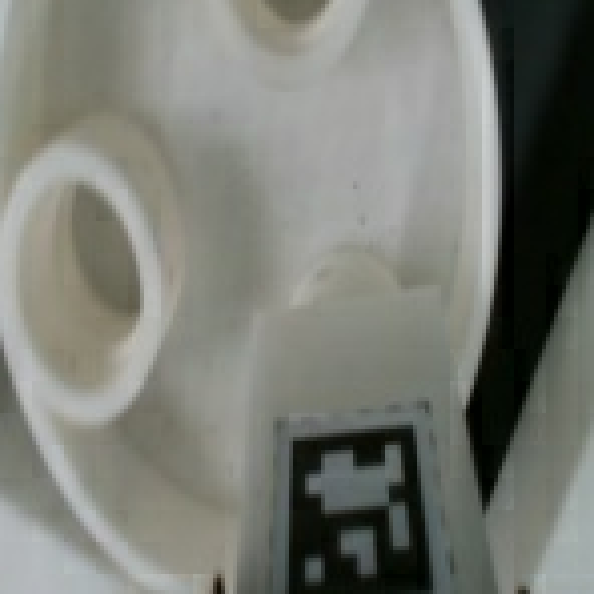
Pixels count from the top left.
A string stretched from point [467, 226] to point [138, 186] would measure 6.9 centimetres.
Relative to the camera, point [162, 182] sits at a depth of 14.1 centimetres.
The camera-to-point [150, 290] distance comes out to 12.9 centimetres.
